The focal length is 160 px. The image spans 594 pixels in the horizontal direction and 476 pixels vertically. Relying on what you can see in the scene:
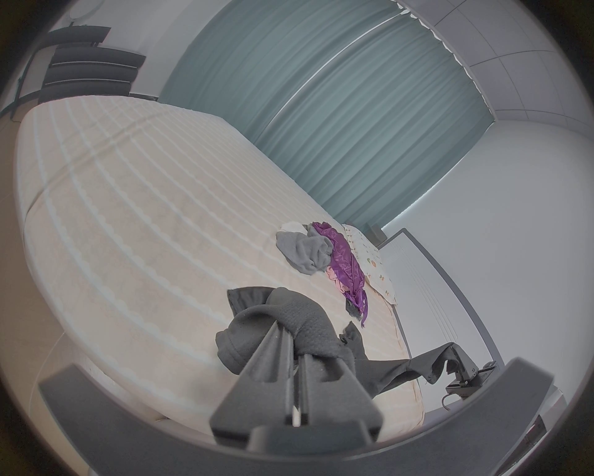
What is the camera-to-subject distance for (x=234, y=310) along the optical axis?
0.923 ft

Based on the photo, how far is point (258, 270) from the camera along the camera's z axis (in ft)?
1.31

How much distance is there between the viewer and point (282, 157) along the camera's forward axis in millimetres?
1536

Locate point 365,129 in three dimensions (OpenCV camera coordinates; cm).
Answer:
(66.4, -104.7, 129.4)

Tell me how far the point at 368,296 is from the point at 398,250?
0.72m

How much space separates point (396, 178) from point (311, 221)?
1.25 m

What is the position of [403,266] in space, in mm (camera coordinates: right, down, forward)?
(851, 225, 1126)

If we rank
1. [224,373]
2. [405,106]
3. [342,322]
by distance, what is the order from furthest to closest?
[405,106] > [342,322] > [224,373]

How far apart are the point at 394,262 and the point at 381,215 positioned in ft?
2.31

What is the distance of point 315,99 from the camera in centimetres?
122.2

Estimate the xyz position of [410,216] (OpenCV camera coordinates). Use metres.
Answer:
(1.201, -0.229, 1.468)

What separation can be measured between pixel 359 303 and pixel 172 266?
65.6cm

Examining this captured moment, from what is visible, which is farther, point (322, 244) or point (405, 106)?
point (405, 106)

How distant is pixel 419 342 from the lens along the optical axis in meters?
0.66

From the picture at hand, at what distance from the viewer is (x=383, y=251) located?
1428 mm

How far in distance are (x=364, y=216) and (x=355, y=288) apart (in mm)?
1339

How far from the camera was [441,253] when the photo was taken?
36.45 inches

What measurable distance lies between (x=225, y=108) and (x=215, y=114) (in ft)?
0.43

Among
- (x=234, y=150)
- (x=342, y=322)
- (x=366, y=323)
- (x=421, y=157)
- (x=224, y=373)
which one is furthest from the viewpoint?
(x=421, y=157)

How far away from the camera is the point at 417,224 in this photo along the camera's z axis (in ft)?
4.28

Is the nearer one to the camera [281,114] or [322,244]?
[322,244]

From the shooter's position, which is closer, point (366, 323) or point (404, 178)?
point (366, 323)

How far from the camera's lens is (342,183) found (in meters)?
1.60
